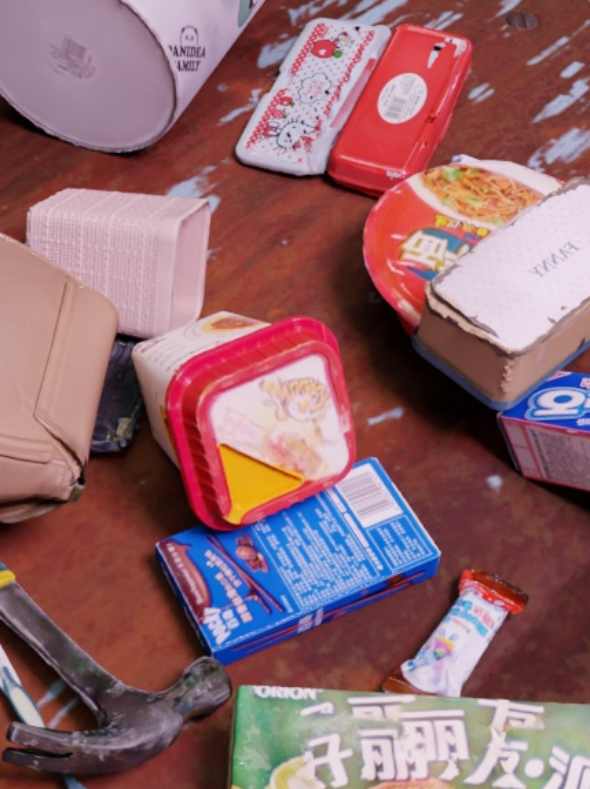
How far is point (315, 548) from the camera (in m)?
0.769
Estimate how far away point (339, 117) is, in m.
1.041
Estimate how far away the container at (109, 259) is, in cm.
88.7
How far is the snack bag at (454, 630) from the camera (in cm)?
74.9
